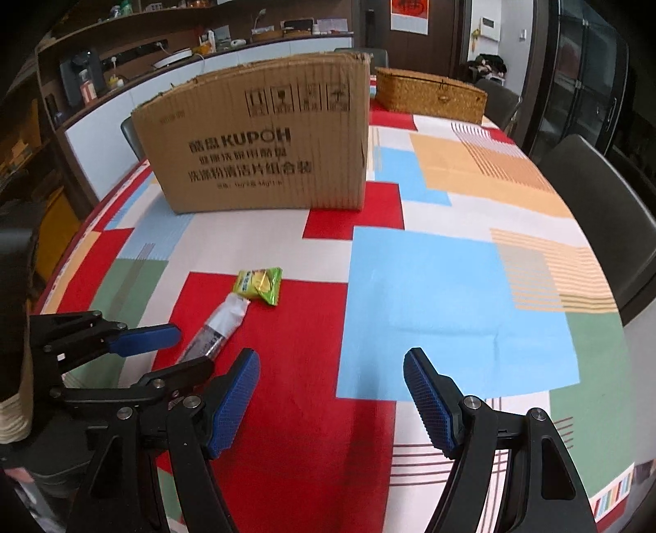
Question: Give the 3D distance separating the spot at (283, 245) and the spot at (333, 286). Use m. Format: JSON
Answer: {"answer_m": 0.066}

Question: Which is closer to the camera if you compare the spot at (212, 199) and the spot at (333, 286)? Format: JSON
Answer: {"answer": "spot at (333, 286)"}

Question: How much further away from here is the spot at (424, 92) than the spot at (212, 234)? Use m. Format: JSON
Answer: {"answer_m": 0.167}

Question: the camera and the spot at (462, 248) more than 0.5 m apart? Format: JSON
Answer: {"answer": false}

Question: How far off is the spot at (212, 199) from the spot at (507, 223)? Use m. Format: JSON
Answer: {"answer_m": 0.342}

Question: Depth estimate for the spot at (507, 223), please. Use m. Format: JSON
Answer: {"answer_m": 0.242}

